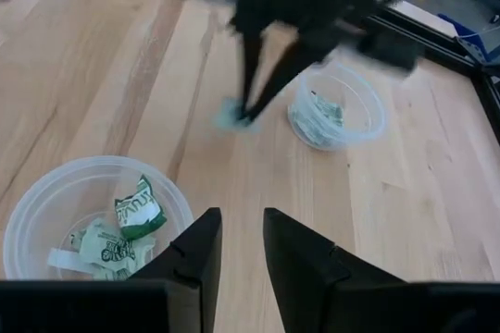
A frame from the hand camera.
The TCP reaches the packet-filled cup at (99, 230) after a tool-frame translation of 8.8 centimetres left, 5.6 centimetres down and 8.1 centimetres forward.
